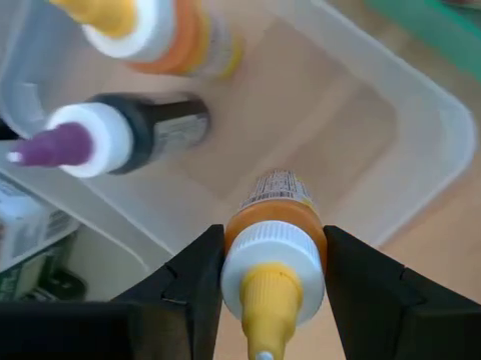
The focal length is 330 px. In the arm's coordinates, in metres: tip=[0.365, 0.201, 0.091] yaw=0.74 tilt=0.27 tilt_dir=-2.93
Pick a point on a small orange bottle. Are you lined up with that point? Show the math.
Small orange bottle: pixel (275, 216)
Spot straight below the gripper: (272, 239)
Offset right in the image: about 0.002 m
Offset up in the image: about 0.011 m
Image right, in the arm's axes = (cos(yaw), sin(yaw)) = (cos(0.74), sin(0.74)) = (0.738, 0.674)
Image up, in the arm's axes = (-sin(yaw), cos(yaw)) = (-0.674, 0.738)
Move = offset right * image right + offset up * image up = 0.002 * (0.738, 0.674) + 0.011 * (-0.674, 0.738) = (-0.006, 0.009) m
Target = tip + move = (0.365, 0.201) + (-0.006, 0.009) = (0.359, 0.210) m
Length of the move = sqrt((-0.006)^2 + 0.009^2) = 0.011 m
Lined up (within 0.02 m)? 0.011 < 0.02, so yes
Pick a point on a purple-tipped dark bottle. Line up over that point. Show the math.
Purple-tipped dark bottle: pixel (119, 135)
Spot straight below the gripper: (272, 239)
Offset right in the image: about -0.058 m
Offset up in the image: about 0.034 m
Image right, in the arm's axes = (cos(yaw), sin(yaw)) = (cos(0.74), sin(0.74)) = (0.738, 0.674)
Image up, in the arm's axes = (-sin(yaw), cos(yaw)) = (-0.674, 0.738)
Move = offset right * image right + offset up * image up = -0.058 * (0.738, 0.674) + 0.034 * (-0.674, 0.738) = (-0.066, -0.014) m
Target = tip + move = (0.365, 0.201) + (-0.066, -0.014) = (0.299, 0.187) m
Length of the move = sqrt((-0.066)^2 + (-0.014)^2) = 0.067 m
Already lined up (within 0.02 m)? 0.067 >= 0.02, so no
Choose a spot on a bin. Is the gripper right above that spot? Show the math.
Bin: pixel (451, 120)
Spot straight below the gripper: (272, 239)
Offset right in the image: about 0.063 m
Offset up in the image: about 0.038 m
Image right, in the arm's axes = (cos(yaw), sin(yaw)) = (cos(0.74), sin(0.74)) = (0.738, 0.674)
Image up, in the arm's axes = (-sin(yaw), cos(yaw)) = (-0.674, 0.738)
Move = offset right * image right + offset up * image up = 0.063 * (0.738, 0.674) + 0.038 * (-0.674, 0.738) = (0.021, 0.071) m
Target = tip + move = (0.365, 0.201) + (0.021, 0.071) = (0.386, 0.272) m
Length of the move = sqrt(0.021^2 + 0.071^2) = 0.074 m
Lined up (within 0.02 m)? 0.074 >= 0.02, so no
